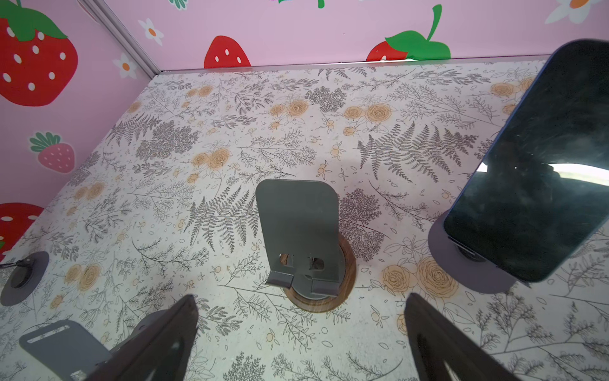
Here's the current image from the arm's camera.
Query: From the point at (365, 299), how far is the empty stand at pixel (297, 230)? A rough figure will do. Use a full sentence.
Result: From the point at (365, 299) to the empty stand at pixel (297, 230) it is 5 in.
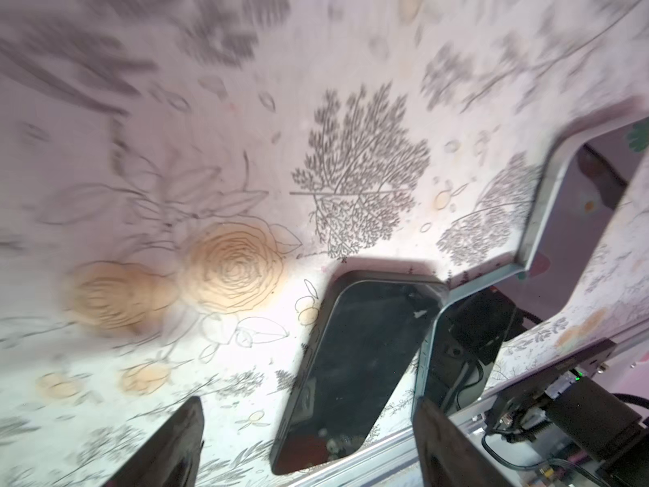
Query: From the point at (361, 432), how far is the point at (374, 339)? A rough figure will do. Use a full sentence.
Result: From the point at (361, 432) to the point at (374, 339) it is 3 in.
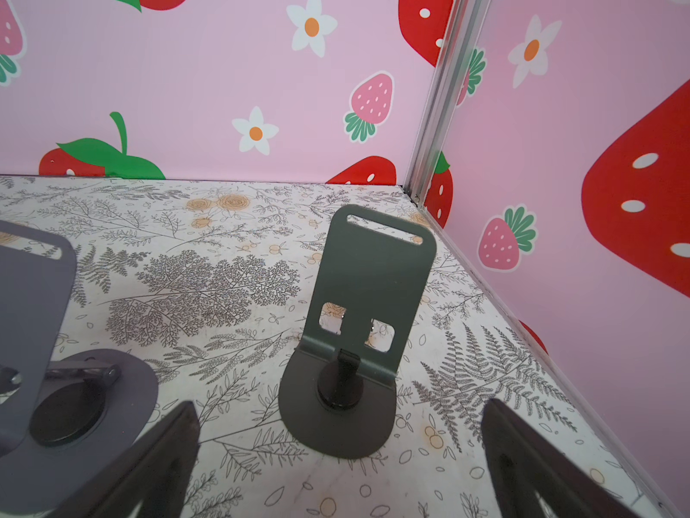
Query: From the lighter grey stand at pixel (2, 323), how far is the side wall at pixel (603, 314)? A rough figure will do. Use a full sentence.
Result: From the lighter grey stand at pixel (2, 323) to the side wall at pixel (603, 314) it is 16 in.
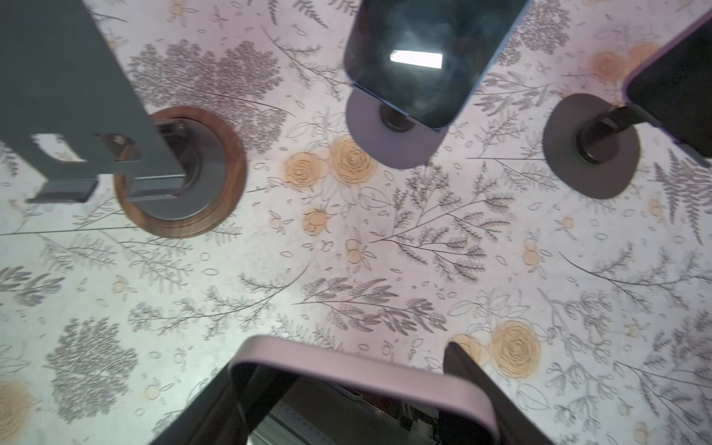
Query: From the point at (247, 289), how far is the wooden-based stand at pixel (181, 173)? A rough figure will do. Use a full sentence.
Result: From the point at (247, 289) to the wooden-based stand at pixel (181, 173) it is 3 in.
